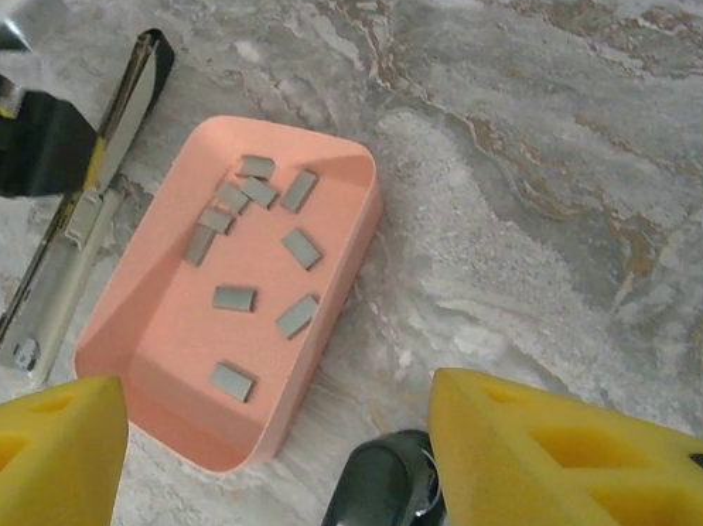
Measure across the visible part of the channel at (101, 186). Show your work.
Physical size ≈ 26.5 cm
Edges: (14, 366), (169, 49)
Size in the image = √((169 − 14)² + (366 − 49)²) = 353 px
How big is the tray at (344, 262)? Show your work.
Physical size ≈ 18.4 cm
Edges: (157, 438), (311, 131)
Size in the image = √((311 − 157)² + (438 − 131)²) = 343 px
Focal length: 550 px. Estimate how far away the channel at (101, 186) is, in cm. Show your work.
Distance = focal length × physical size / size in the image = 550 × 26.5 / 353 = 41.3 cm
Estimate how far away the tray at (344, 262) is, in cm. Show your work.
Distance = focal length × physical size / size in the image = 550 × 18.4 / 343 = 29.5 cm
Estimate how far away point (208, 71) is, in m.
0.442
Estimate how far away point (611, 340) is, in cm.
24.8
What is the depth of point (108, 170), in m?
0.415
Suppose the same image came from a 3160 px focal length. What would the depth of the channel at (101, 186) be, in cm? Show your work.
Distance = focal length × physical size / size in the image = 3160 × 26.5 / 353 = 237.2 cm
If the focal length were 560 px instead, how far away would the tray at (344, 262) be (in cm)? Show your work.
Distance = focal length × physical size / size in the image = 560 × 18.4 / 343 = 30.0 cm
